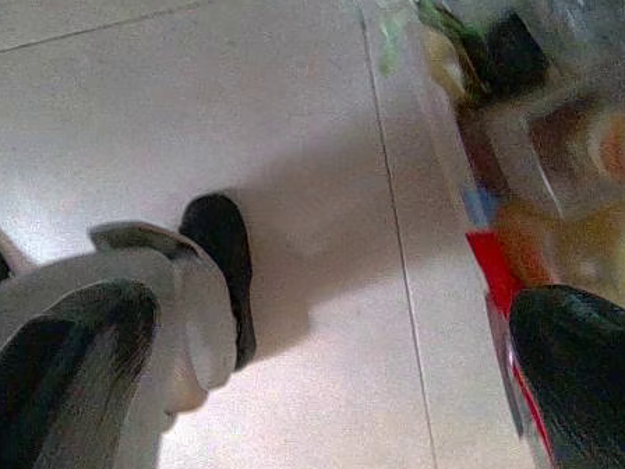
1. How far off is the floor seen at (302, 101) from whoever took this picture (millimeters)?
About 598 millimeters.
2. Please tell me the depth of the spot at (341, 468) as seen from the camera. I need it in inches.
About 27 inches.
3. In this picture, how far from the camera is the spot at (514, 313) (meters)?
About 0.10 meters.
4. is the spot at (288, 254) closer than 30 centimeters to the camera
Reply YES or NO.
NO.
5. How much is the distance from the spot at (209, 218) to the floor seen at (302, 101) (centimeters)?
About 16 centimeters.
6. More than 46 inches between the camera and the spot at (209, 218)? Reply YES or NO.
NO.
